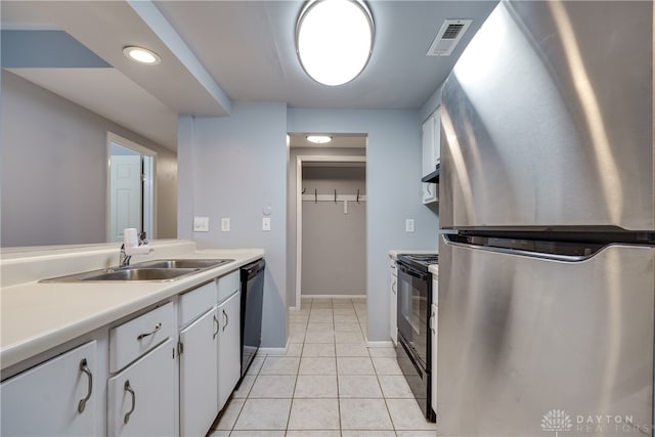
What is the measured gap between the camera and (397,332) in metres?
2.24

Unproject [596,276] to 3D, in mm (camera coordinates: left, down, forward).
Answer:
(-350, 76, 348)

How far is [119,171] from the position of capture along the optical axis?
125 inches

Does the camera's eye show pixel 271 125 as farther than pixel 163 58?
Yes

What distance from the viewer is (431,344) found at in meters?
1.52

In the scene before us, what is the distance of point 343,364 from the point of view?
2.20m

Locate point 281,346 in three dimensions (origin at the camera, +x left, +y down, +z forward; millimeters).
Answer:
(414, 1164, 2428)

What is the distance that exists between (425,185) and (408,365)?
1505 millimetres

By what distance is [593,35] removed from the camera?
0.34 meters

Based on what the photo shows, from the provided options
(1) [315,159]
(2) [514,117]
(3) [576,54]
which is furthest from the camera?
(1) [315,159]

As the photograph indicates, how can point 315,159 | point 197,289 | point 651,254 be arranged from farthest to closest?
1. point 315,159
2. point 197,289
3. point 651,254

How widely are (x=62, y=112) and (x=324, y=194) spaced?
10.0ft

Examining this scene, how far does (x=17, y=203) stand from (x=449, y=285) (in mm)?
3006

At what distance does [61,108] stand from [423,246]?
3554 mm

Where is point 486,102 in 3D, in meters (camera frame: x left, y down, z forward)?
(-0.33, -0.24, 0.56)

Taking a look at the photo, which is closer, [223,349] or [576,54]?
[576,54]

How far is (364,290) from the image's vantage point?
13.9 ft

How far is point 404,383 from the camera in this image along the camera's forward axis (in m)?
1.95

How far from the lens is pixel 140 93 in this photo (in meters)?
2.37

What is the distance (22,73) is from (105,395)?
2627 millimetres

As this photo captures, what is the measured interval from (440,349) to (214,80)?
7.52 feet

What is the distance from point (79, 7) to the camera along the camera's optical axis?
118cm

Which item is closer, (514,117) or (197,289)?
(514,117)
